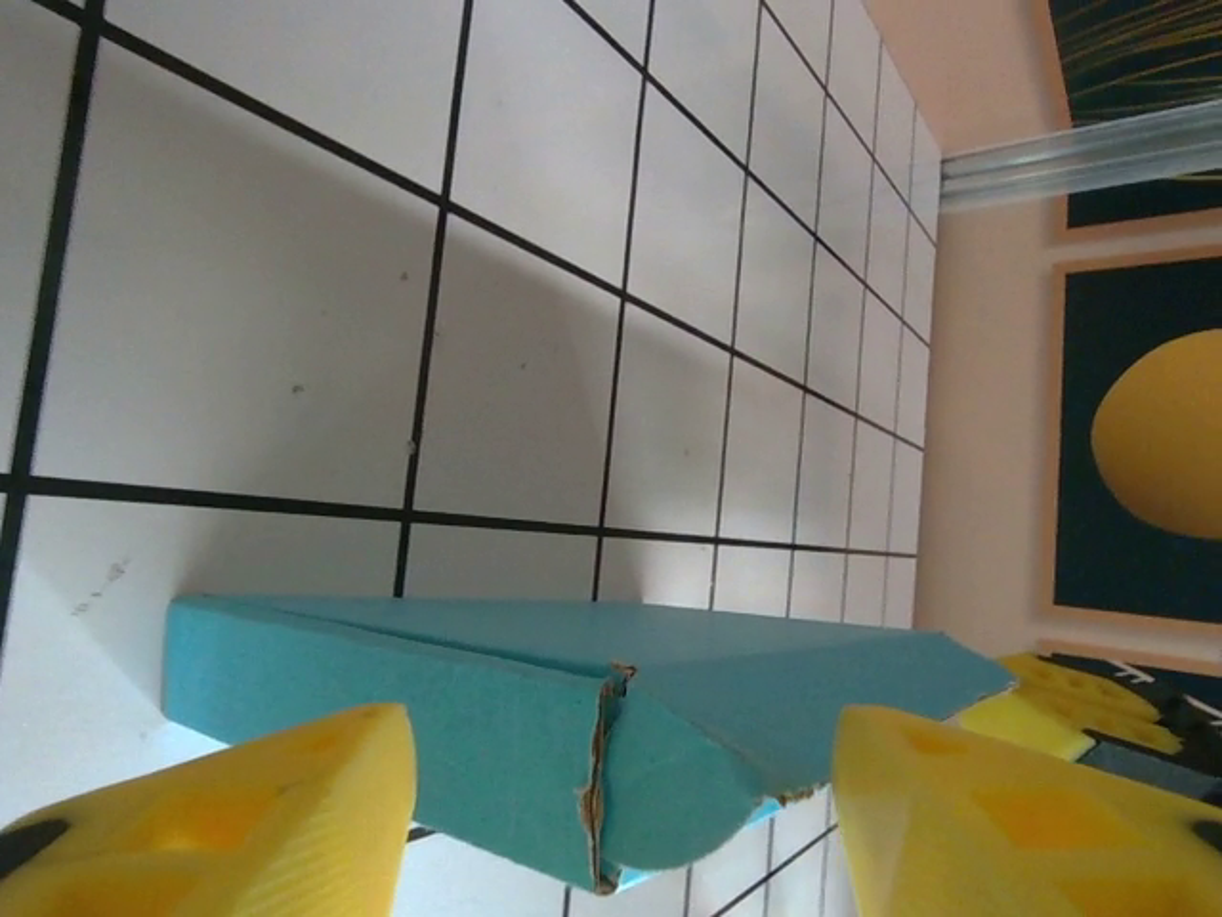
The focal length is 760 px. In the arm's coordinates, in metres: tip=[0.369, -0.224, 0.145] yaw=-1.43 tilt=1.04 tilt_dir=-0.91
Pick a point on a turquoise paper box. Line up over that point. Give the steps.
Turquoise paper box: pixel (600, 744)
Spot straight below the gripper: (128, 608)
Offset right in the image ≈ 0.006 m
Offset up in the image ≈ -0.005 m
Image right, in the arm's axes = (cos(yaw), sin(yaw)) = (cos(-1.43), sin(-1.43)) = (0.140, -0.990)
Image up, in the arm's axes = (-sin(yaw), cos(yaw)) = (0.990, 0.140)
Move = offset right × image right + offset up × image up = 0.006 × (0.140, -0.990) + (-0.005) × (0.990, 0.140) = (-0.004, -0.007) m
Target = tip + move = (0.369, -0.224) + (-0.004, -0.007) = (0.365, -0.231) m
Length of the move = √((-0.004)² + (-0.007)²) = 0.008 m
Lined up before the move (within 0.02 m)? 0.008 < 0.02, so yes
